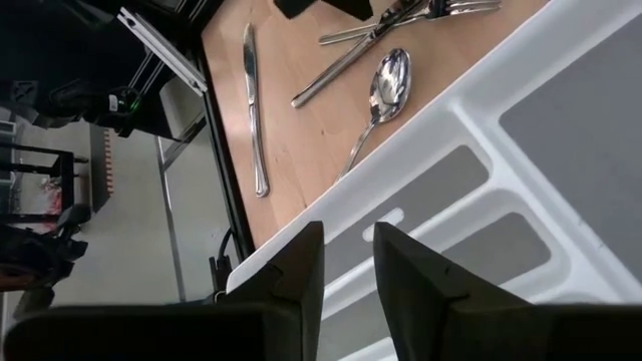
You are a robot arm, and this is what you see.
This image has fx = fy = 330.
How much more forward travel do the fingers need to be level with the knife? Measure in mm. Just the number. 312
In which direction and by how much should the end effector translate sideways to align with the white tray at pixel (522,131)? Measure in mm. 122 right
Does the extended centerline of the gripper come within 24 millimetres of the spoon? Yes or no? No
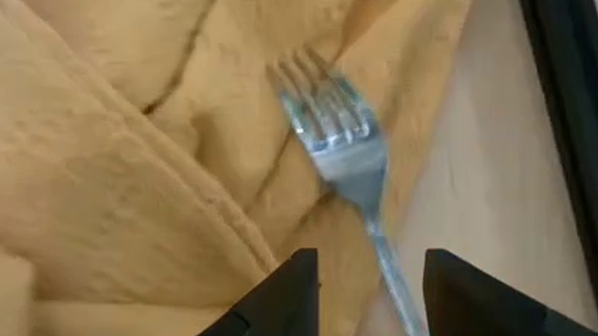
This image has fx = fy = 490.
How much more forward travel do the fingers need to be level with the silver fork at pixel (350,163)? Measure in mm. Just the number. 74
